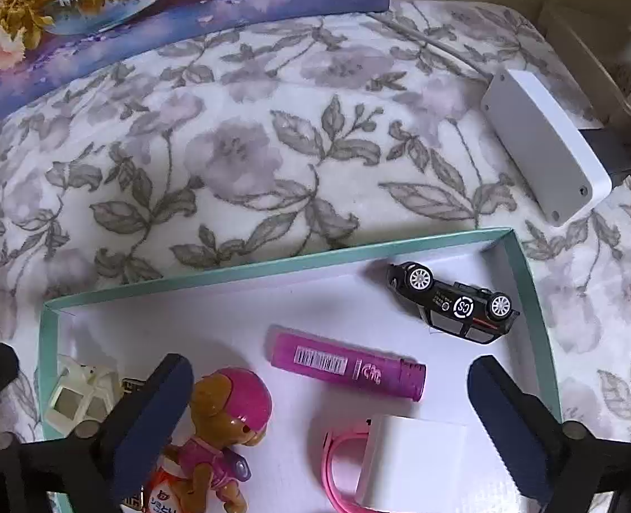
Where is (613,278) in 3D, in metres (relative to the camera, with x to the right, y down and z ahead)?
(0.221, 0.016, 0.184)

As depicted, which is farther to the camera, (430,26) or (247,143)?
(430,26)

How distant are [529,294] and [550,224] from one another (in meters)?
0.077

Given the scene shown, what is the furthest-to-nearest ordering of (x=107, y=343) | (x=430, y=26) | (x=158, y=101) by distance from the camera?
(x=430, y=26) > (x=158, y=101) > (x=107, y=343)

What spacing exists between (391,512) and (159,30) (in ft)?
1.380

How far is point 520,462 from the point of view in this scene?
6.6 cm

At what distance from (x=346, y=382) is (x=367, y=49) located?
0.269 metres

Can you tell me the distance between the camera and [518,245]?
6.50 inches

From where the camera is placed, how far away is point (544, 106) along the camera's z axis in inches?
7.03

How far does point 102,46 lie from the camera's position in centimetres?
26.9

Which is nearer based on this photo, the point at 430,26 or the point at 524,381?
the point at 524,381

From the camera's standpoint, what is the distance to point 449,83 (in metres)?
0.246

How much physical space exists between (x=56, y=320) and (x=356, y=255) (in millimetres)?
198

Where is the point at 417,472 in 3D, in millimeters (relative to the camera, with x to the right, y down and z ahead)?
(40, 88, 115)

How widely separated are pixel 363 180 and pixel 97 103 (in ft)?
0.897

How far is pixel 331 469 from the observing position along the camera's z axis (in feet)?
0.494

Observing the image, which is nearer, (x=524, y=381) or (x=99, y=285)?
(x=524, y=381)

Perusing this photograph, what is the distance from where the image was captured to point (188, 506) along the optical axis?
12.4 cm

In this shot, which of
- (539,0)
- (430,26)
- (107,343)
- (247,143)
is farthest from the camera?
(539,0)

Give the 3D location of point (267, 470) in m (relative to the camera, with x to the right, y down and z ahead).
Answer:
(-0.027, 0.116, 0.160)

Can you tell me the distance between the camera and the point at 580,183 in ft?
0.535

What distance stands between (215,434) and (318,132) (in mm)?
200

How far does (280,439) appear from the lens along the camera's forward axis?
0.166 m
